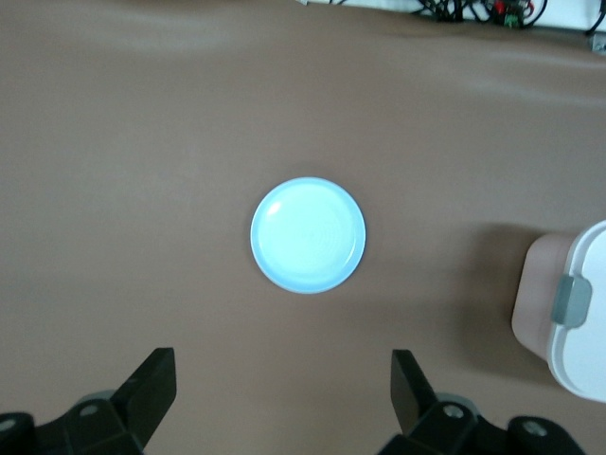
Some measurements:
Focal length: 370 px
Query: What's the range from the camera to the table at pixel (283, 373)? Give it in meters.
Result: That's 0.619 m.
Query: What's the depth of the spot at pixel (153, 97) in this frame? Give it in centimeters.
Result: It's about 60.5 cm away.
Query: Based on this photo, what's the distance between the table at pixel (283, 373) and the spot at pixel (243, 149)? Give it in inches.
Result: Best guess: 15.1 in.
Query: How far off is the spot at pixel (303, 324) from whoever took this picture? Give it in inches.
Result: Maybe 24.3 in.
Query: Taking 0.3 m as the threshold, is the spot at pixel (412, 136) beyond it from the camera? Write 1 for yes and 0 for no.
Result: 1
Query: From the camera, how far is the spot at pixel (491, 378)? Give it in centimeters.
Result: About 62.5 cm.
